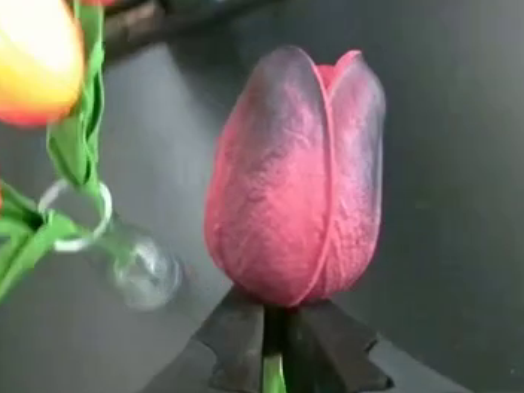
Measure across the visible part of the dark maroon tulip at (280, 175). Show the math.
Physical size ≈ 3.4 cm
Edges: (213, 171), (382, 182)
Size in pixels = √((382 - 213)² + (182 - 171)²) = 169 px
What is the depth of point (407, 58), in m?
0.454
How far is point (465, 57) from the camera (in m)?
0.444
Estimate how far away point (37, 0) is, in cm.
10.9
